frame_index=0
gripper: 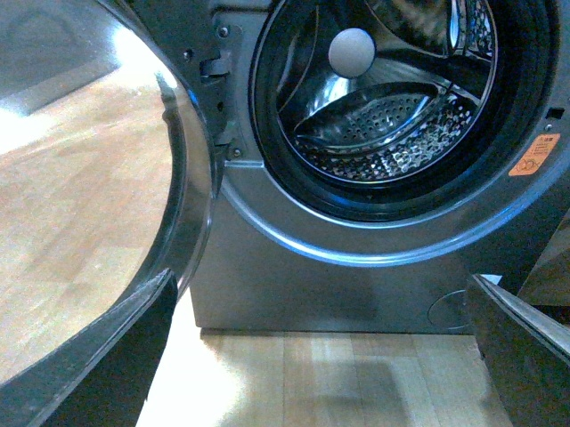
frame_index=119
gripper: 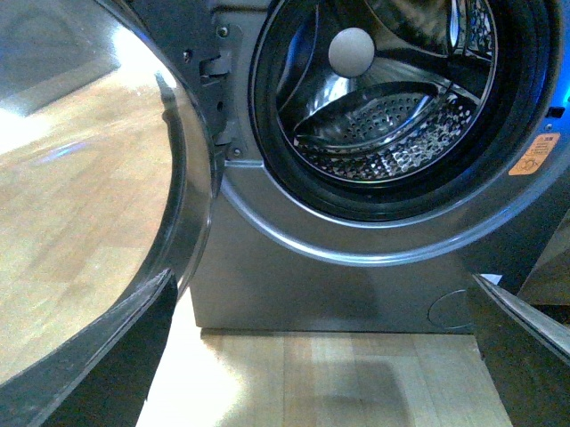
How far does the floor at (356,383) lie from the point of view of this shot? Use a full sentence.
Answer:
Looking through the camera, the floor at (356,383) is about 24.9 inches away.
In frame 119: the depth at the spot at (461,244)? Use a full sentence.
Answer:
The camera depth at the spot at (461,244) is 22.1 inches.
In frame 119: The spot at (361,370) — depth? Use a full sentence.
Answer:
The camera sees the spot at (361,370) at a depth of 25.8 inches.
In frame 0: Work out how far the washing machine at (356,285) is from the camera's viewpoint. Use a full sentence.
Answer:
In camera coordinates, the washing machine at (356,285) has a depth of 24.6 inches.
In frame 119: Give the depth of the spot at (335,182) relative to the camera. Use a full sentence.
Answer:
The spot at (335,182) lies at roughly 22.5 inches from the camera.
